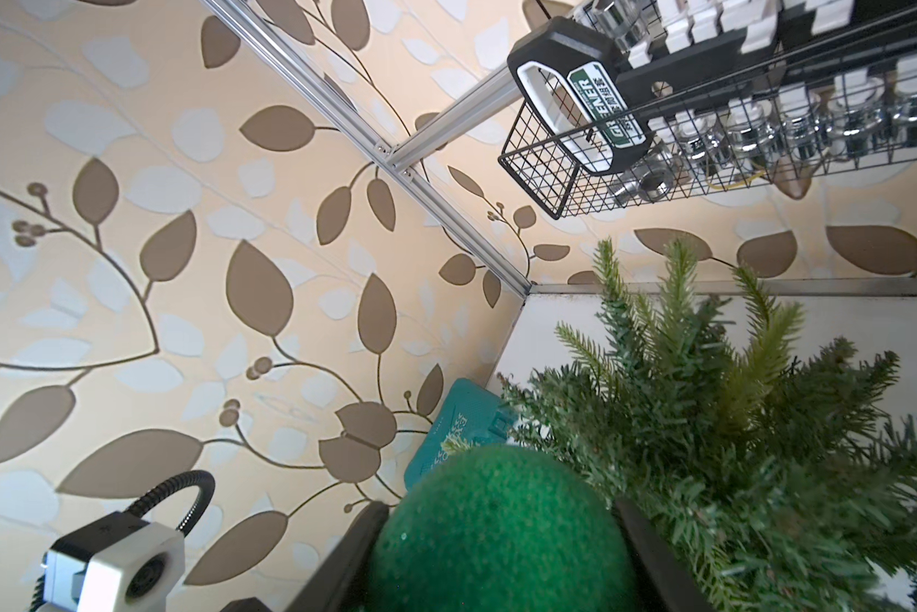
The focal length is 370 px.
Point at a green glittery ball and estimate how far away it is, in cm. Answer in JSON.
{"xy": [499, 563], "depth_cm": 7.0}
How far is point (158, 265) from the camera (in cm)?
56.3
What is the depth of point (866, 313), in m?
0.430
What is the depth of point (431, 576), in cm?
7.0
